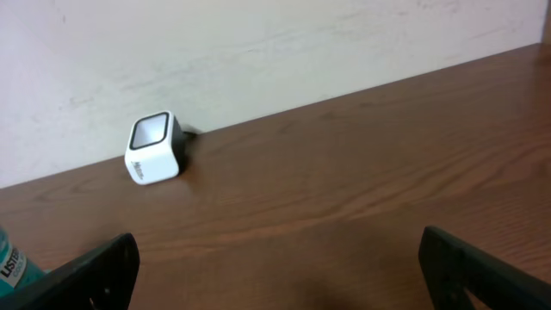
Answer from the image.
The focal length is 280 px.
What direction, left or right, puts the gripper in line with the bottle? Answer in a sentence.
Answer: Pretty sure it's left.
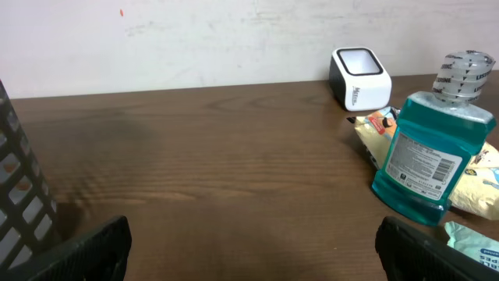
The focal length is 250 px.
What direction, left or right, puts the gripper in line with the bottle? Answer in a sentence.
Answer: Pretty sure it's right.
